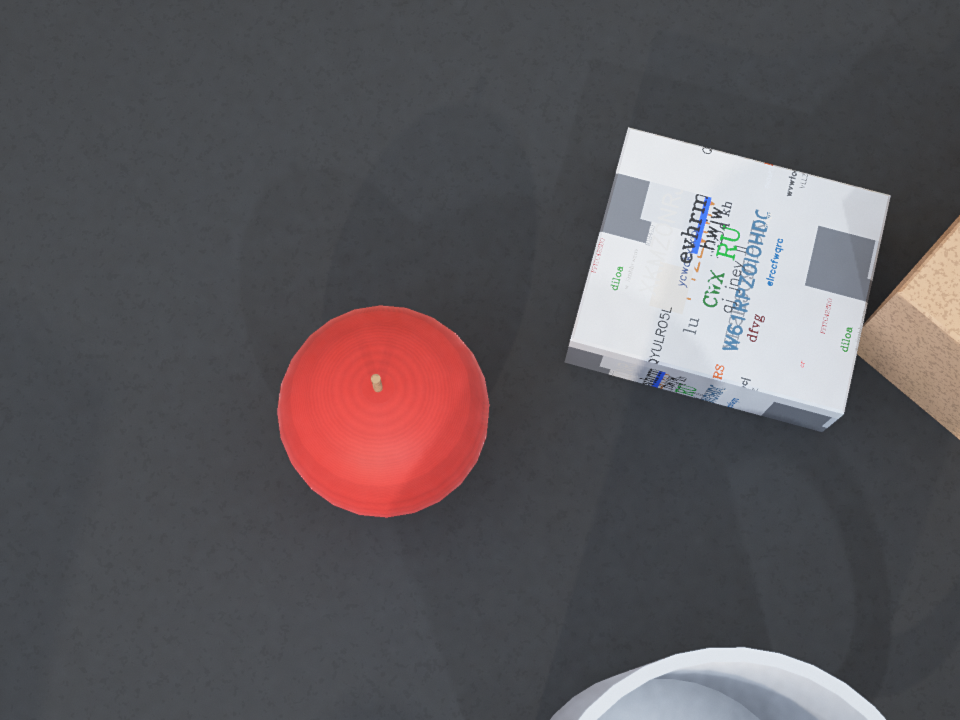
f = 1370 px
Find the depth of the box near (730, 281). (in millimeters)

Estimated at 411 millimetres.

Tell me the distance between the box near (730, 281) and the point at (75, 233). (in millimeters)

Roughly 209 millimetres.

How far is the point at (693, 588) from where the picture was taken, in millimeters?

The camera is 414 millimetres from the point at (693, 588).

